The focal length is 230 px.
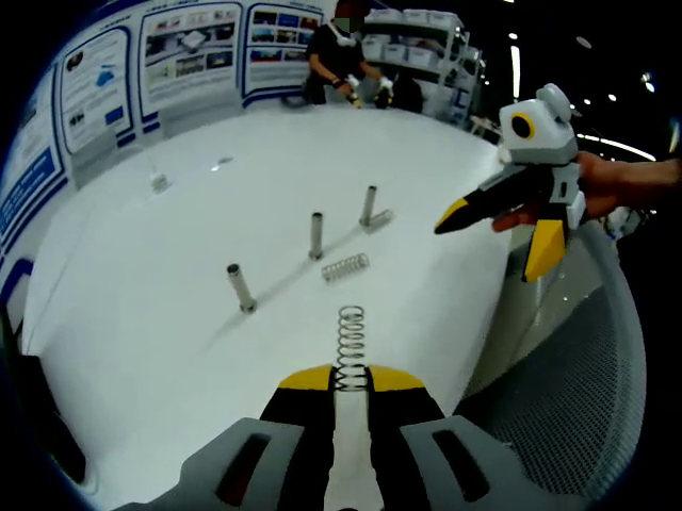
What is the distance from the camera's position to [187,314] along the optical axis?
0.19 meters

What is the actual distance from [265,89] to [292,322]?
254.1cm

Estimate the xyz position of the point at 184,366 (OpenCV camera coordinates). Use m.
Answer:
(-0.147, 0.098, 0.153)

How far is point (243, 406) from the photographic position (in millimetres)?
143

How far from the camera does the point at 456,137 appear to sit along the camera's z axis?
1.00 metres

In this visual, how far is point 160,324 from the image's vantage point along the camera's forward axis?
174 mm

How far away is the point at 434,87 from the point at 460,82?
0.83 meters

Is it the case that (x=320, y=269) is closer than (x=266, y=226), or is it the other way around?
(x=320, y=269)

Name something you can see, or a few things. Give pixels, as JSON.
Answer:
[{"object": "spring", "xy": [351, 334]}]

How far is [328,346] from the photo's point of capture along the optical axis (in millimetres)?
192

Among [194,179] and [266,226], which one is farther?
[194,179]

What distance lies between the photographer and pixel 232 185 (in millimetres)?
365

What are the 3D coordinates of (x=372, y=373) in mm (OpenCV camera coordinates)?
(13, 53, 97)

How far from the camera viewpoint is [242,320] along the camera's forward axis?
0.20 meters

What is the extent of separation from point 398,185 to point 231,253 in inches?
12.93

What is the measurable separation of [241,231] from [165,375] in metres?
0.21

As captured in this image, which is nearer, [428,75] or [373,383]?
[373,383]

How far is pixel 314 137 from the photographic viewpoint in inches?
23.62
